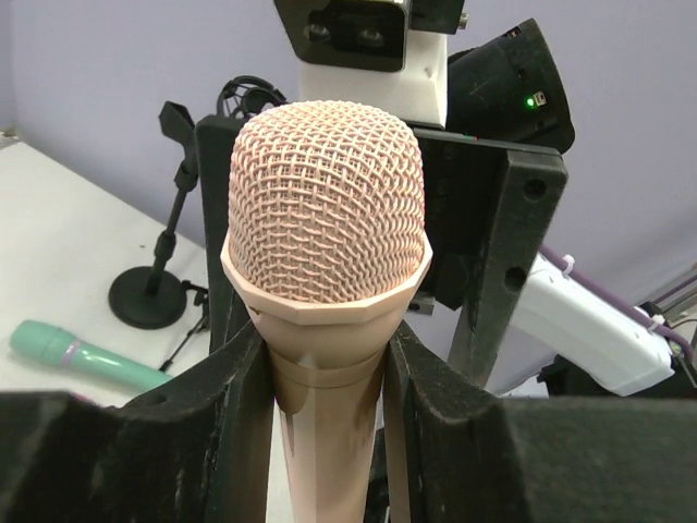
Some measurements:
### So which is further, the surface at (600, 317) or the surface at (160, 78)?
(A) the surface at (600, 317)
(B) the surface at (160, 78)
(B)

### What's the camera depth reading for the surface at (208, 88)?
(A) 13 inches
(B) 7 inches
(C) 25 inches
(C)

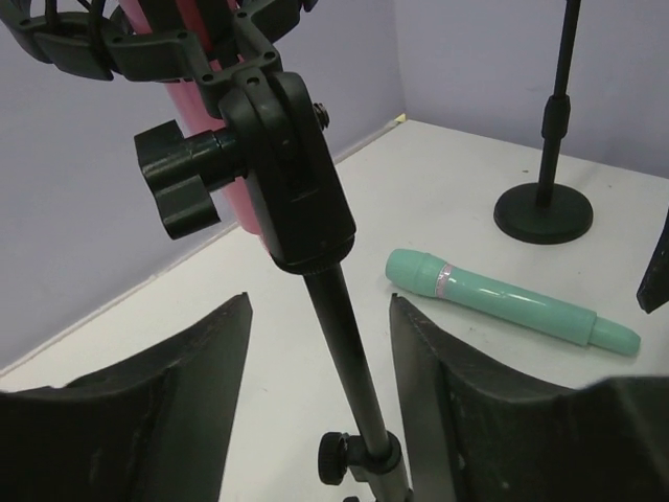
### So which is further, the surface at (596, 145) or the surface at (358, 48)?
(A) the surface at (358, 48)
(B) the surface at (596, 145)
(A)

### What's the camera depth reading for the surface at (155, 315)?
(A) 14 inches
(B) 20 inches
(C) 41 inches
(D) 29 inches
(B)

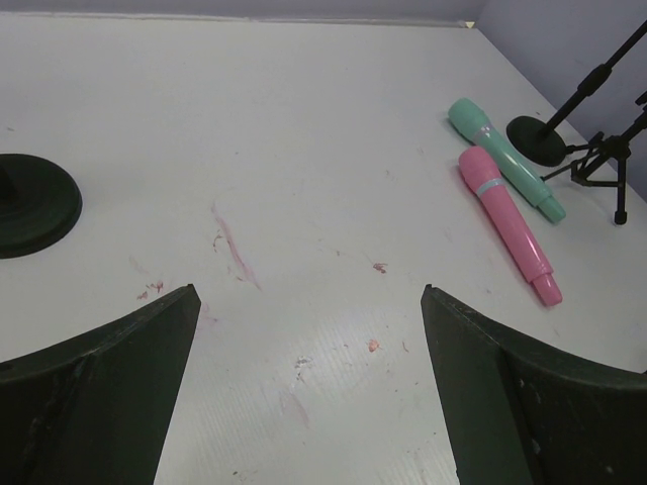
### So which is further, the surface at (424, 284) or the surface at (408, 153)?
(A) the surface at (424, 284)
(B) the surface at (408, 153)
(B)

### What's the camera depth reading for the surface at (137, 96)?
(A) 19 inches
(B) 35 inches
(A)

